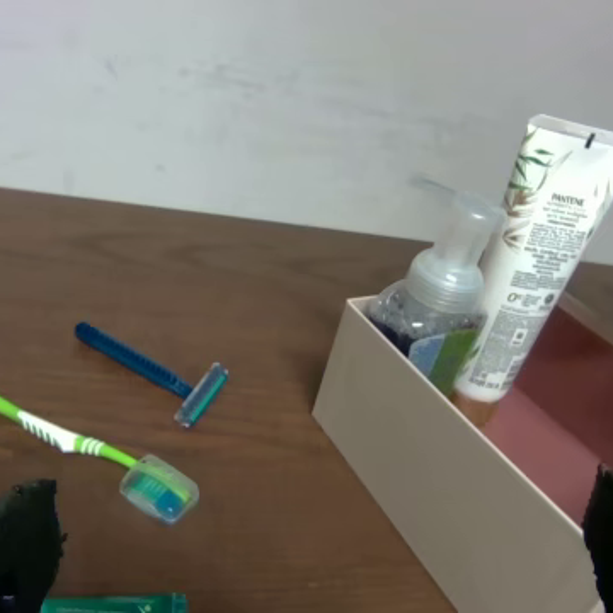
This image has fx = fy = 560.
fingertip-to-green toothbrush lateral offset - 8.0 cm to the left.
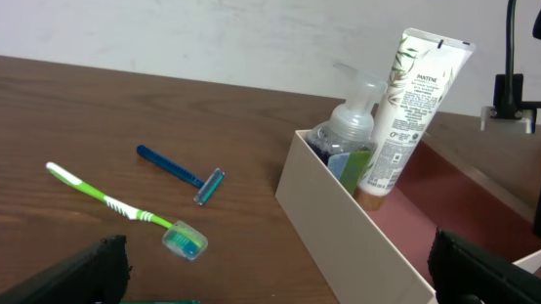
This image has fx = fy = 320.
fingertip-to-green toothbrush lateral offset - 8.0 cm to the left.
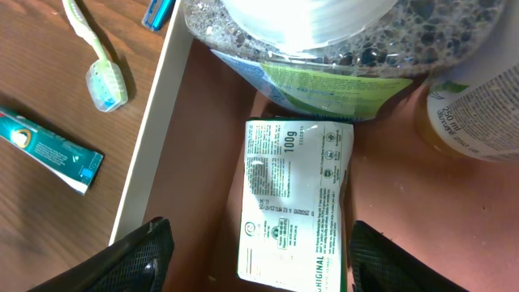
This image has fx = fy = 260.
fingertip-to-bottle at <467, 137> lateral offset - 7.5 cm to the right.
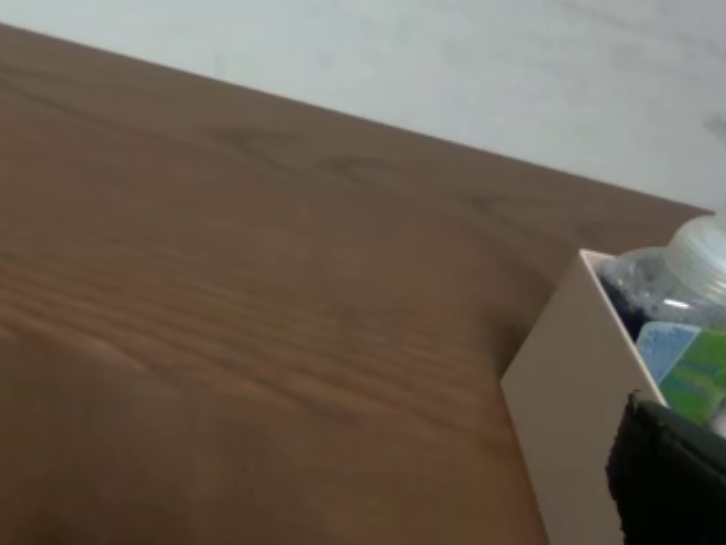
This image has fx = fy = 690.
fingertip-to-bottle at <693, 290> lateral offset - 17.5 cm to the right.
